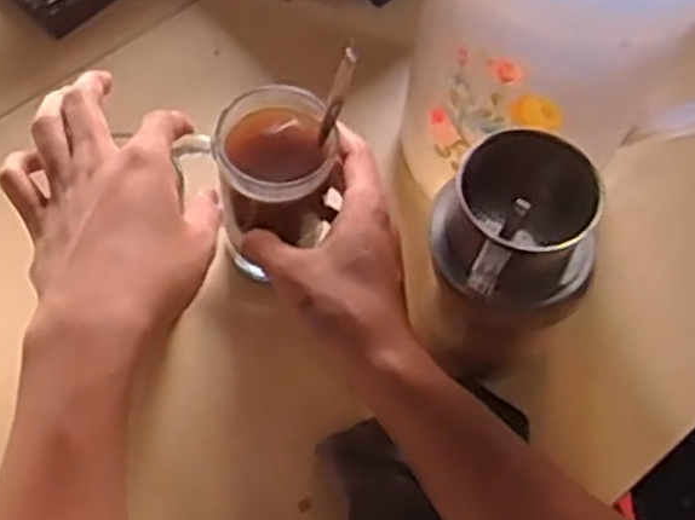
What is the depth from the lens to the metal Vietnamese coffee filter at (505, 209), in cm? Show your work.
Opposite edges: (518, 128), (519, 312)
Physical span parallel to the image plane ≈ 9.9 cm
Span in pixels = √((519 − 518)² + (312 − 128)²) = 184 px
Focal length ≈ 900 px
Depth = focal length × physical span ÷ span in pixels = 900 × 9.9 ÷ 184 = 48.4 cm
